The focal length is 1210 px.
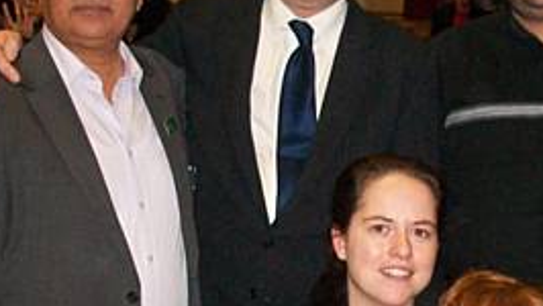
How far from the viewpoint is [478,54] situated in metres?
2.36

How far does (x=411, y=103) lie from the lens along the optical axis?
2.18 meters

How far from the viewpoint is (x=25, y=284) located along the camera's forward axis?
6.57 feet

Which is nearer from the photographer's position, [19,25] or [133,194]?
[133,194]

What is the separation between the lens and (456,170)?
2352 mm

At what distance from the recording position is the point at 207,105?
2233mm

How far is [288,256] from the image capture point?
2.10 metres

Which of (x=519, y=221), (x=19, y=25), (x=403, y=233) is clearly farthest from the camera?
(x=19, y=25)

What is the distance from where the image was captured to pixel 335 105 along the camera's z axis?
83.6 inches

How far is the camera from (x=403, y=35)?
2.21 meters

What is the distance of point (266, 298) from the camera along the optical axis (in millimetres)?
2113

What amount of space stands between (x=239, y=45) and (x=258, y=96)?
0.35ft

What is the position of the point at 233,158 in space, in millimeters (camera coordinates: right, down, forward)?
(-66, 9, 2158)

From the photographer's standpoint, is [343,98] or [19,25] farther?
[19,25]

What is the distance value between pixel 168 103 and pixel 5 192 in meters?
0.36

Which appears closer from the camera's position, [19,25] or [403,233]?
[403,233]

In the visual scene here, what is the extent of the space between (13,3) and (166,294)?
7.00ft

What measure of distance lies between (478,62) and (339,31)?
1.08 ft

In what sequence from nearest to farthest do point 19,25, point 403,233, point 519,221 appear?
point 403,233, point 519,221, point 19,25

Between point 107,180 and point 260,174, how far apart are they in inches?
10.3

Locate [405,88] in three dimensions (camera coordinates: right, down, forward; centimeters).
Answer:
(24, -12, 218)

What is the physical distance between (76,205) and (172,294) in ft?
0.85

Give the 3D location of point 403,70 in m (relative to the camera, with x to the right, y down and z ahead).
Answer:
(0.24, -0.15, 2.18)
